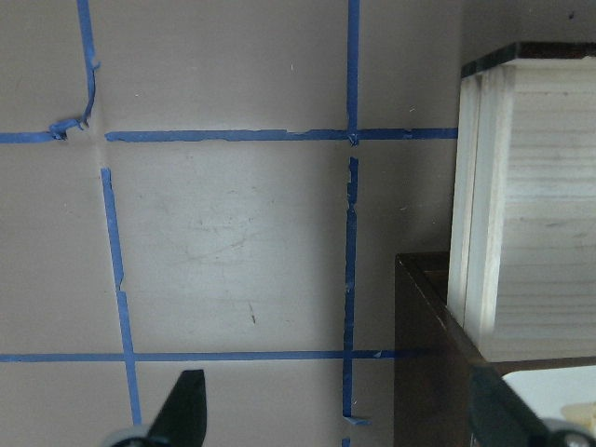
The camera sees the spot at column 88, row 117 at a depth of 42 centimeters.
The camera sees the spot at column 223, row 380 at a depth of 50 centimeters.
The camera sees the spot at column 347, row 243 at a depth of 46 centimeters.
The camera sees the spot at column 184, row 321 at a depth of 48 centimeters.
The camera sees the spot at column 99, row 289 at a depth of 47 centimeters.
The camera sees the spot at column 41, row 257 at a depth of 46 centimeters.
